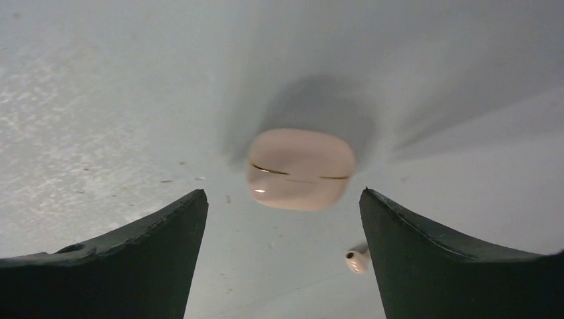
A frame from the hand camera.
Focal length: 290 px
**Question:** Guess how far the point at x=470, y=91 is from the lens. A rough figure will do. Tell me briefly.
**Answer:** About 14 centimetres.

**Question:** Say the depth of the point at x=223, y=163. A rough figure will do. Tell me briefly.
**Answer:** Roughly 16 centimetres from the viewpoint.

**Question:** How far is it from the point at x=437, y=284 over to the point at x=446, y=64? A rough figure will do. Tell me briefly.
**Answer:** Looks like 10 centimetres.

